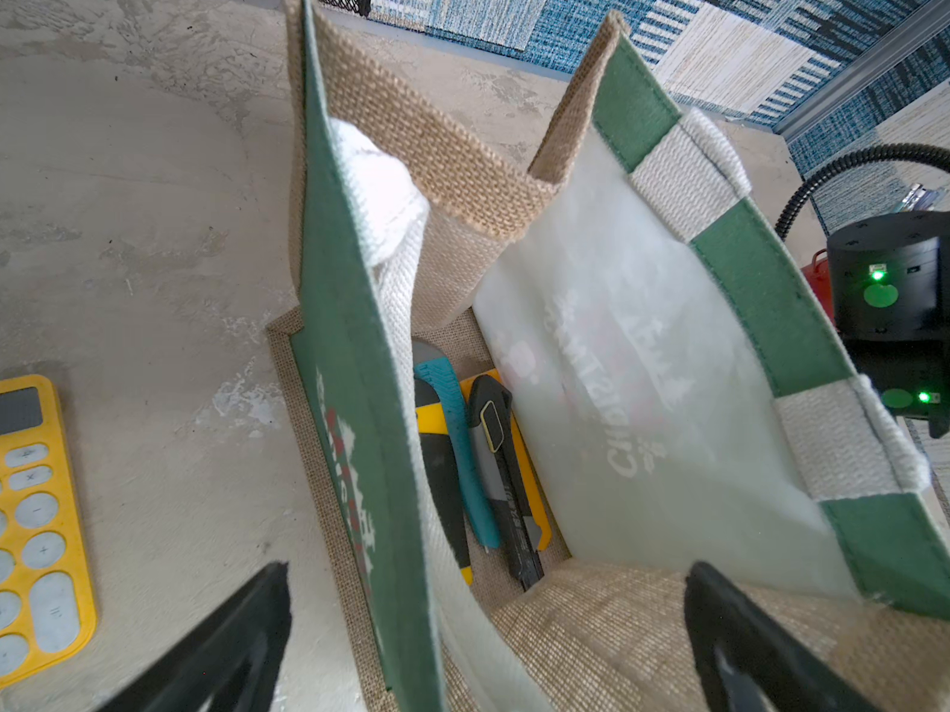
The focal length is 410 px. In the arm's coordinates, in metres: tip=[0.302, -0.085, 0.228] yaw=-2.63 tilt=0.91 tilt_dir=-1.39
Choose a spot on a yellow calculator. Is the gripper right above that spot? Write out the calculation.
Yellow calculator: at (12, 611)
Spot straight below the gripper: (371, 542)
Gap right in the image ≈ -0.169 m
Gap up in the image ≈ -0.025 m
Image right, in the arm's axes = (cos(yaw), sin(yaw)) = (cos(-2.63), sin(-2.63)) = (-0.872, -0.490)
Image up, in the arm's axes = (-sin(yaw), cos(yaw)) = (0.490, -0.872)
Move = gap right × image right + gap up × image up = -0.169 × (-0.872, -0.490) + (-0.025) × (0.490, -0.872) = (0.135, 0.105) m
Goal = tip + move = (0.302, -0.085) + (0.135, 0.105) = (0.437, 0.020) m
Length of the move = √(0.135² + 0.105²) = 0.171 m
Lined up (within 0.02 m)? 0.171 ≥ 0.02, so no
